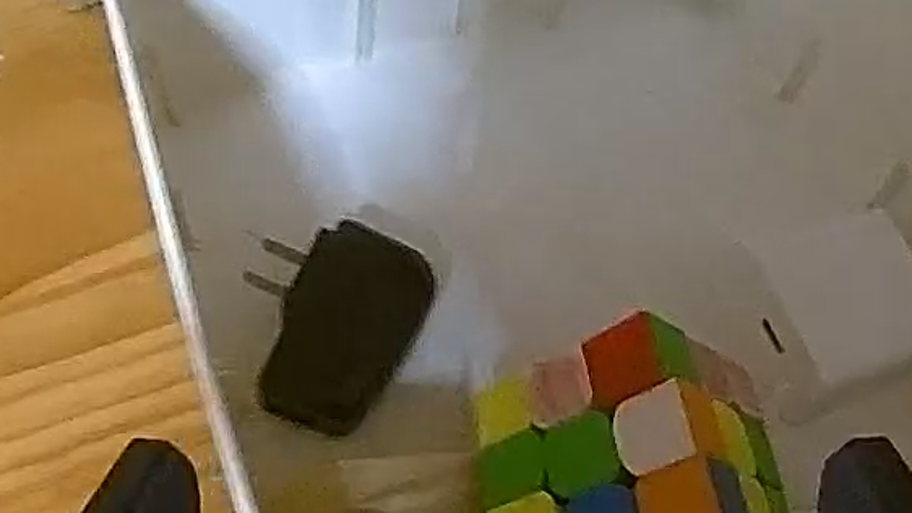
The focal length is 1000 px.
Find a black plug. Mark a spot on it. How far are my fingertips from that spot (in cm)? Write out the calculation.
Where the fingertips would meet: pixel (496, 451), depth ≈ 13.1 cm
Black plug: pixel (356, 304), depth ≈ 27.6 cm
Ahead = object depth − fingertip depth = 27.6 − 13.1 = 14.5 cm
Right of the fingertips ≈ -4.0 cm
Down from the fingertips ≈ -0.3 cm
Total distance = √(ahead² + right² + down²) = √(14.5² + (-4.0)² + (-0.3)²) = 15.0 cm
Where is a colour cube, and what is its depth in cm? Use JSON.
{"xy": [627, 465], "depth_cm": 20.6}
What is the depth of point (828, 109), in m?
0.356
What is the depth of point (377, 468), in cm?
25.0
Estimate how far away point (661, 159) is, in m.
0.352
